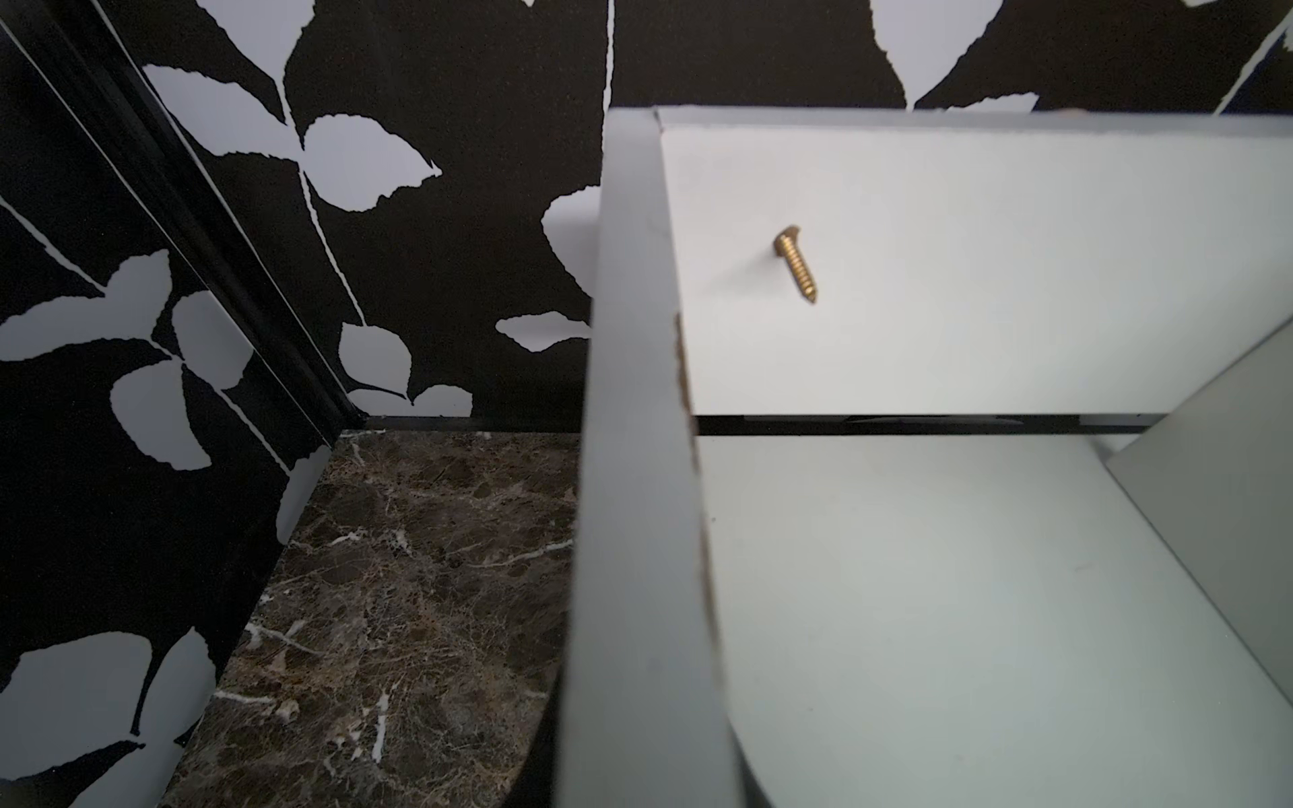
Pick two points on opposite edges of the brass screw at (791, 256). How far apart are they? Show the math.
Actual size ≈ 1.6 cm
Edge pixels: (783, 229), (804, 299)
Size in the image = √((804 - 783)² + (299 - 229)²) = 73 px
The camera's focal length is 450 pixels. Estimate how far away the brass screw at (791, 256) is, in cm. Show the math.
Distance from the camera = focal length × actual size / size in the image = 450 × 1.6 / 73 = 9.9 cm
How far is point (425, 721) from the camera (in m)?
0.328
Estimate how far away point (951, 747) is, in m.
0.117
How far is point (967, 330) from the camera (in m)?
0.129
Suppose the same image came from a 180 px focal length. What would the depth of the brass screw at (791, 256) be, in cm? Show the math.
Distance from the camera = focal length × actual size / size in the image = 180 × 1.6 / 73 = 3.9 cm
